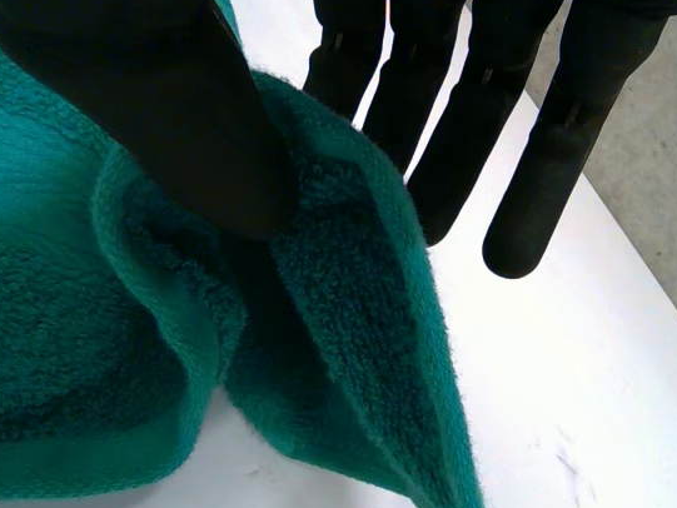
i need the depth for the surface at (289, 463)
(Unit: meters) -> 0.179 meters, roughly.
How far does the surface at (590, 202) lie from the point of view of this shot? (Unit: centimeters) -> Approximately 55.0 centimeters.
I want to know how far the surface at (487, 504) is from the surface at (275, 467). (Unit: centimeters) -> They're about 11.3 centimeters apart.
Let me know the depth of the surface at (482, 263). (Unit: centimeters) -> I'd estimate 32.8 centimeters.
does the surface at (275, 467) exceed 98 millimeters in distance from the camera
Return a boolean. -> True
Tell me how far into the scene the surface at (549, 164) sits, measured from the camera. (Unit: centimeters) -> I'd estimate 12.1 centimeters.
